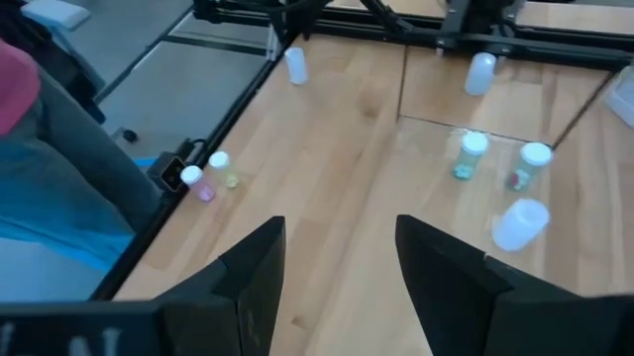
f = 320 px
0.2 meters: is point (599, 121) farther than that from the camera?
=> Yes
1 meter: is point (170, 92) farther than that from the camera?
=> Yes
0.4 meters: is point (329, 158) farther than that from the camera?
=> Yes
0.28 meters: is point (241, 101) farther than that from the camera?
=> Yes
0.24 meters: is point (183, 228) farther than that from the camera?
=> Yes
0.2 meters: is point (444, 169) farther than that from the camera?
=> Yes
